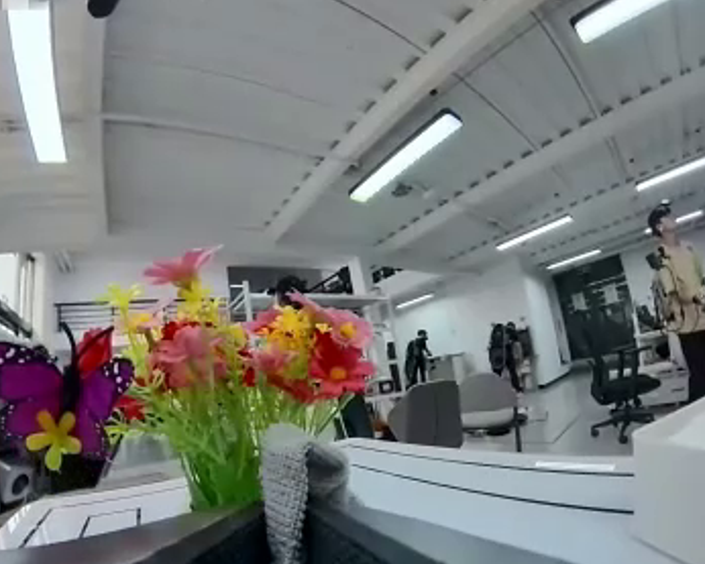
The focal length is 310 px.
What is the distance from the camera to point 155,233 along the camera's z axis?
327.1cm

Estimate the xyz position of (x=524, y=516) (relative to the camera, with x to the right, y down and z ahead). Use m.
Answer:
(0.156, 0.184, 0.203)

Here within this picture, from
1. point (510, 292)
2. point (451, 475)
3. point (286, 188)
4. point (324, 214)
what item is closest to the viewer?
point (451, 475)

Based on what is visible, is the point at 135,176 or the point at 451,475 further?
the point at 135,176

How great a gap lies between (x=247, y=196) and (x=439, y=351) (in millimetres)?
3712

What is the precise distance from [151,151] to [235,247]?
177.7cm

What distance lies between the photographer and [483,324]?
508.0 cm

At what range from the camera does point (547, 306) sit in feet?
17.735

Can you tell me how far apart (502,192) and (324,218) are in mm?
2285

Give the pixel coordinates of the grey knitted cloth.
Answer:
(286,505)

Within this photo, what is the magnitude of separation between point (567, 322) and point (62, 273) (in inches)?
430.60

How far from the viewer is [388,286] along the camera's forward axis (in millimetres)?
5085

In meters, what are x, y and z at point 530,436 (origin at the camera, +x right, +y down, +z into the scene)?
(1.905, 1.474, 2.793)

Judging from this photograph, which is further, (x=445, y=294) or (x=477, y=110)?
(x=445, y=294)

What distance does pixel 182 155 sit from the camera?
2442mm

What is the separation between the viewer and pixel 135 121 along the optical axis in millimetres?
1839

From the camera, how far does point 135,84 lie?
65.22 inches

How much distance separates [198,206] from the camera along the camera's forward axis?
3187mm
